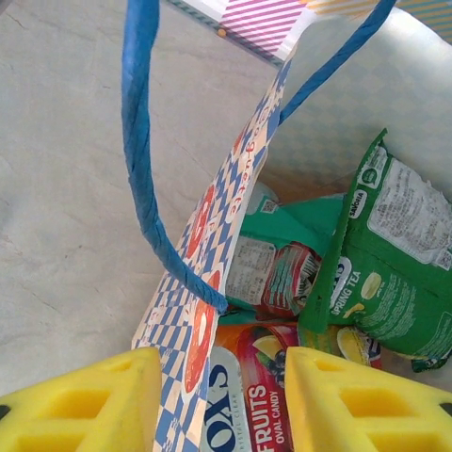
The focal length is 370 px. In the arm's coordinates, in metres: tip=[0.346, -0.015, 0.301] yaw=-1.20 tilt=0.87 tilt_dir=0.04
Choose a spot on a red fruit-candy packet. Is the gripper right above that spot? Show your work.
Red fruit-candy packet: at (250, 400)
Going straight down, the gripper lands at: (113, 365)
Error right in the image ≈ 0.074 m
Error up in the image ≈ -0.022 m
Image right, in the arm's axes = (cos(yaw), sin(yaw)) = (cos(-1.20), sin(-1.20)) = (0.362, -0.932)
Image up, in the arm's axes = (-sin(yaw), cos(yaw)) = (0.932, 0.362)
Move = error right * image right + error up * image up = 0.074 * (0.362, -0.932) + (-0.022) * (0.932, 0.362) = (0.006, -0.077) m
New position = tip + move = (0.346, -0.015) + (0.006, -0.077) = (0.352, -0.092) m
Distance to move = sqrt(0.006^2 + (-0.077)^2) = 0.077 m
Lined up (within 0.02 m)? 0.077 >= 0.02, so no
